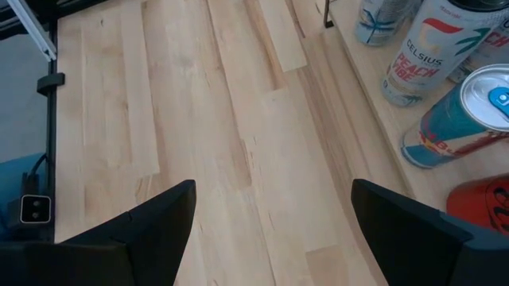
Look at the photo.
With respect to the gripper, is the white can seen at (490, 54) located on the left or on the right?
Right
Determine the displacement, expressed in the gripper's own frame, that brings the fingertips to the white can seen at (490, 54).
Right 231 millimetres, up 50 millimetres and forward 182 millimetres
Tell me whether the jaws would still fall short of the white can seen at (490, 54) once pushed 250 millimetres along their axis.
No
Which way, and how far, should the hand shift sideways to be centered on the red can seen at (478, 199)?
Right 188 millimetres
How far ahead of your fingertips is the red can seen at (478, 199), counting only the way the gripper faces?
99 millimetres
